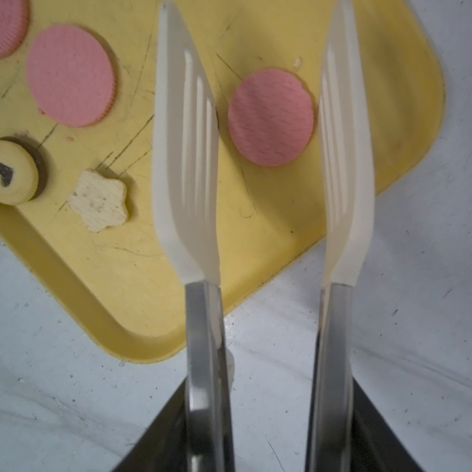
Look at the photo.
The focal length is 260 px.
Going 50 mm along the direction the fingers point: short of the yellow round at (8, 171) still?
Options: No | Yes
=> Yes
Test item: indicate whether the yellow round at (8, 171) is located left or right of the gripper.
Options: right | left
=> left
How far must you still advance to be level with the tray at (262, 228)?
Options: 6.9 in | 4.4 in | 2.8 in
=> 2.8 in
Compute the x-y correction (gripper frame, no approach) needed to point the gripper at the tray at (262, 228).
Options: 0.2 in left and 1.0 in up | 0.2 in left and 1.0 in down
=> 0.2 in left and 1.0 in up
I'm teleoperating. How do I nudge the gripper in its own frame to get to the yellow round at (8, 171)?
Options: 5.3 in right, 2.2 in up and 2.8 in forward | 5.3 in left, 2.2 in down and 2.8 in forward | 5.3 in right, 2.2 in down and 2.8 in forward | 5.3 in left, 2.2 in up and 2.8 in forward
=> 5.3 in left, 2.2 in up and 2.8 in forward
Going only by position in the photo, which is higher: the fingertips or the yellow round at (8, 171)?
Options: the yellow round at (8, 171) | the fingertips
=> the yellow round at (8, 171)
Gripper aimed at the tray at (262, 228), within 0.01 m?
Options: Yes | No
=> No
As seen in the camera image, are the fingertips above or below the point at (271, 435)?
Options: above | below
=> above
